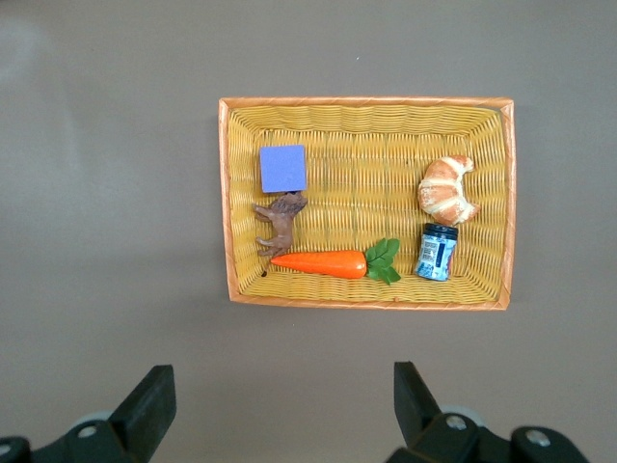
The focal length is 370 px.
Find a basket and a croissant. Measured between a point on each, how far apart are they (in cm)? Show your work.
Basket: pixel (371, 147), depth: about 55.7 cm
Croissant: pixel (440, 190), depth: about 51.6 cm
Gap across the image: about 11.2 cm
Depth gap = 55.7 - 51.6 = 4.1 cm
Distance = sqrt(gap across the image^2 + depth gap^2) = sqrt(11.2^2 + 4.1^2) = 11.9 cm
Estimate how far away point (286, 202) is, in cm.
54.0
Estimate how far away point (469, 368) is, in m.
0.58
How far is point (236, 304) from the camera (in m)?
0.59
